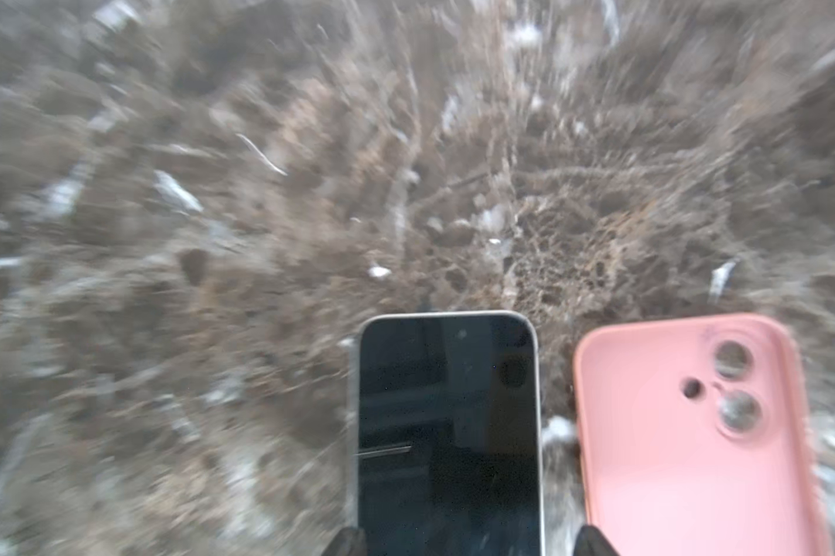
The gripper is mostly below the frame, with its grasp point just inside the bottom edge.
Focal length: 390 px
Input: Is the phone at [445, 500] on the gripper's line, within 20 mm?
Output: nope
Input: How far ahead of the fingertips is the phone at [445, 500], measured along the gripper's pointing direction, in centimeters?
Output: Looks like 4.1 cm.
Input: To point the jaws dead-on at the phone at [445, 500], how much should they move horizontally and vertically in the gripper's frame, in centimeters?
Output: Move the gripper 0.8 cm left and 3.1 cm down.
